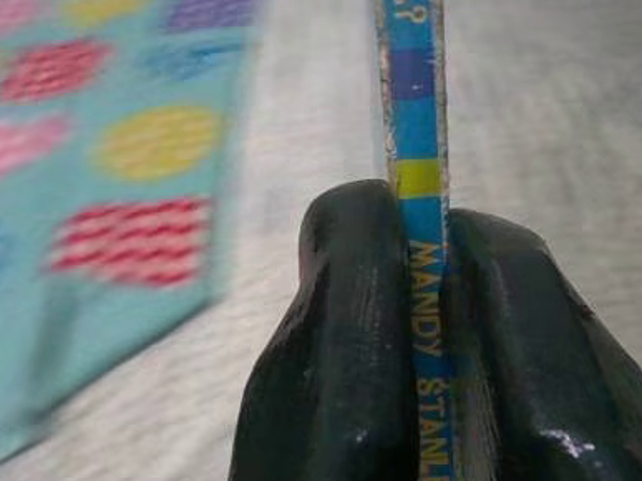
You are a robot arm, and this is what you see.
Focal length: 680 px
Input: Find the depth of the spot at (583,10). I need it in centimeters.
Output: 83.7 centimetres
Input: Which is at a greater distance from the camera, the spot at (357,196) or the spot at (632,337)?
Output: the spot at (632,337)
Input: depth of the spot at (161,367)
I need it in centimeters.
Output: 49.3 centimetres
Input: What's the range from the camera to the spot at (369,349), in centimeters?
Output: 6.6 centimetres
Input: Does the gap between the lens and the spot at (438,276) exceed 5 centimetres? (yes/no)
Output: yes
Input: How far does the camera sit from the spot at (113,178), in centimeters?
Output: 65.7 centimetres
